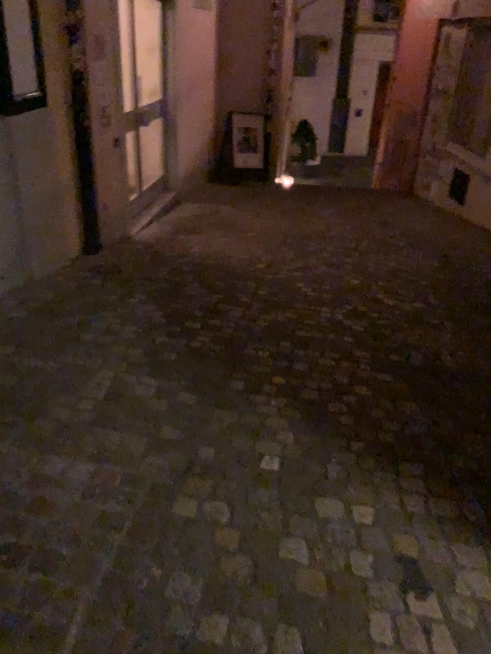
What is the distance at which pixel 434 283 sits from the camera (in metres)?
4.53

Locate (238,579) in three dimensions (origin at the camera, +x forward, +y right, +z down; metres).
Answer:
(1.54, -0.02, 0.73)

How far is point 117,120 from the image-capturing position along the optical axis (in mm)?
4629

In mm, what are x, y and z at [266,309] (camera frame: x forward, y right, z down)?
(3684, 145, -73)

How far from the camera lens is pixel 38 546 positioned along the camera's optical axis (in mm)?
1582

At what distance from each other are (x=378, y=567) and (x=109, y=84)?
4134mm

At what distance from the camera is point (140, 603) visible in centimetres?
145

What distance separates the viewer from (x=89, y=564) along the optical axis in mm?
1548

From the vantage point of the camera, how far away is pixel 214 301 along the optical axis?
3.72 metres

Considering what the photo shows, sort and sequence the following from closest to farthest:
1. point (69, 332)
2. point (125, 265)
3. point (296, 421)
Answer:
point (296, 421)
point (69, 332)
point (125, 265)

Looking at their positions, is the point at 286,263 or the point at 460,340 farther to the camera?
the point at 286,263

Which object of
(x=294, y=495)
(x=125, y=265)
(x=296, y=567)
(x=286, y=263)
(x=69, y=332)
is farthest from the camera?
(x=286, y=263)

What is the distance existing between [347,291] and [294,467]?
235 cm

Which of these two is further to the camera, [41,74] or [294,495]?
[41,74]

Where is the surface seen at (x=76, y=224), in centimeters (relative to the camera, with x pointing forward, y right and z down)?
(432, -133, -75)

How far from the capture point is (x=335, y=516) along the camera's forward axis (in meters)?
1.82

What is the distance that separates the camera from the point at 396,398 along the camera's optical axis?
2631 millimetres

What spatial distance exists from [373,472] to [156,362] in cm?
122

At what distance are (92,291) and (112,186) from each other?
4.73 feet

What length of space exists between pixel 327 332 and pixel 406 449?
1278mm

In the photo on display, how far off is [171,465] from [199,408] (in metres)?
0.42

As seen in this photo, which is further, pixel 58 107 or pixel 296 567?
pixel 58 107

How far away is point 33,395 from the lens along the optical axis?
7.66 feet
